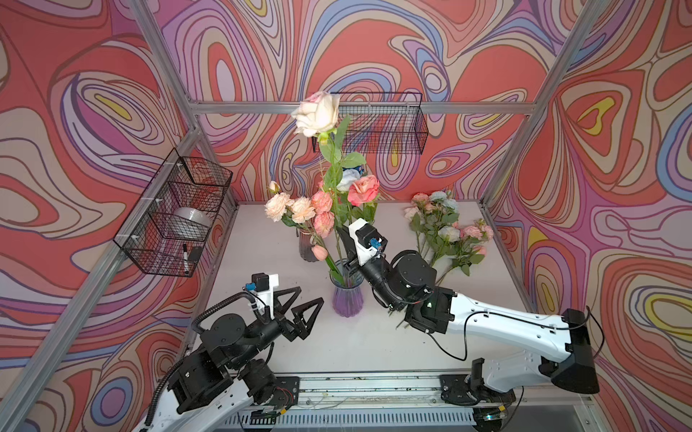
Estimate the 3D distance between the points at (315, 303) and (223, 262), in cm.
62.0
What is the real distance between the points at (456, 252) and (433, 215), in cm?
19.2
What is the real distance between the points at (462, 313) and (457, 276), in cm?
57.1
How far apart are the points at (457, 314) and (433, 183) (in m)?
0.85
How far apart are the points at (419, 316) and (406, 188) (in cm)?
85.2
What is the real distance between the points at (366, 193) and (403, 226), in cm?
57.5
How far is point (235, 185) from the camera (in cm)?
119.7
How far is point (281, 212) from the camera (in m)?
0.63
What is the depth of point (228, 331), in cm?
44.7
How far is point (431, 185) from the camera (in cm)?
122.6
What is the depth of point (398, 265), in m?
0.44
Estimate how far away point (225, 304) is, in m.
0.41
